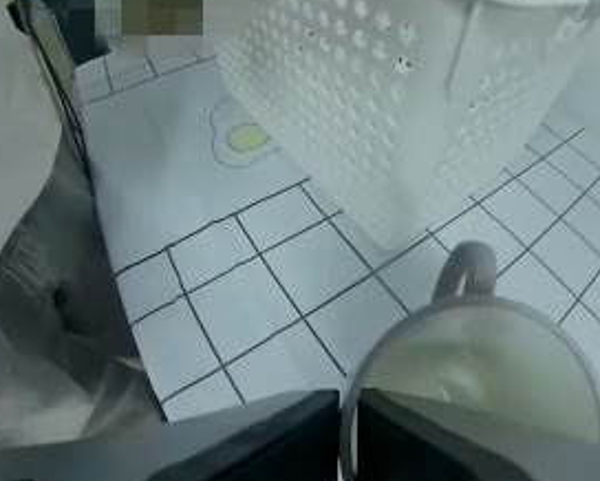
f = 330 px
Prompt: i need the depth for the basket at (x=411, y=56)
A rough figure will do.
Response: 5in

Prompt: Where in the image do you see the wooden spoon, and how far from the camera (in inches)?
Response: not in the image

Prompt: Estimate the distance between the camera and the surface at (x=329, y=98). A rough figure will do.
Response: 8in

